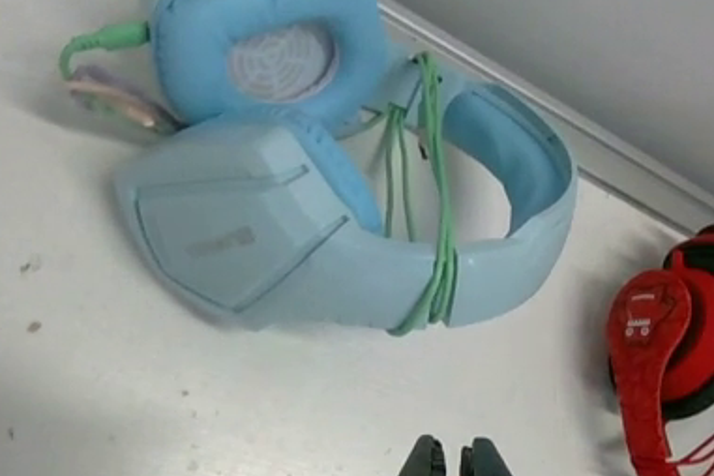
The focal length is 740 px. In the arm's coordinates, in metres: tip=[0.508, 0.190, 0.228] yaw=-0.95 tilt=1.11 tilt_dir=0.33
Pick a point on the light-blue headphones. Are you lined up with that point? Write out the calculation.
Light-blue headphones: pixel (250, 210)
Where the gripper would land, going straight down: (200, 464)
Gap right in the picture ≈ -0.006 m (measured parallel to the ground, though from here the point appears right of the landing spot)
Gap up in the picture ≈ 0.096 m
Picture right, in the arm's axes = (cos(yaw), sin(yaw)) = (cos(-0.95), sin(-0.95)) = (0.582, -0.813)
Picture up, in the arm's axes = (-sin(yaw), cos(yaw)) = (0.813, 0.582)
Move = gap right * picture right + gap up * picture up = -0.006 * (0.582, -0.813) + 0.096 * (0.813, 0.582) = (0.075, 0.061) m
Target = tip + move = (0.508, 0.190) + (0.075, 0.061) = (0.583, 0.251) m
Length of the move = sqrt(0.075^2 + 0.061^2) = 0.097 m
Lined up (within 0.02 m)? 0.097 >= 0.02, so no
